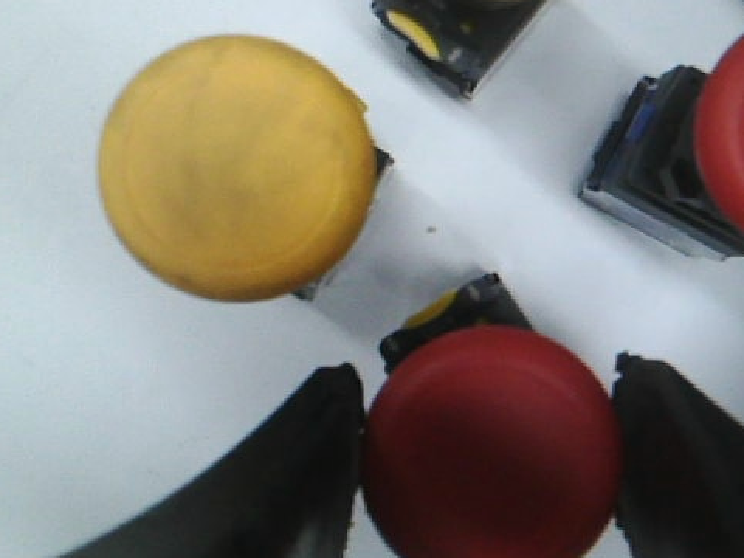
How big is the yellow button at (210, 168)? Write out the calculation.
Physical size ≈ 3.7 cm
Opposite edges: (99, 168), (374, 168)
Apparent size = 374 − 99 = 275 px
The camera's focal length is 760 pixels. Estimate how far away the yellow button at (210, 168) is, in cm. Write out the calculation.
Distance from the camera = focal length × physical size / apparent size = 760 × 3.7 / 275 = 10.2 cm
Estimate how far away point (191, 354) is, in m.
0.177
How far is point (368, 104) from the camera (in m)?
0.182
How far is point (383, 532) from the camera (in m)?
0.113
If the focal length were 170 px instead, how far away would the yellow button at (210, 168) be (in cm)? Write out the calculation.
Distance from the camera = focal length × physical size / apparent size = 170 × 3.7 / 275 = 2.3 cm
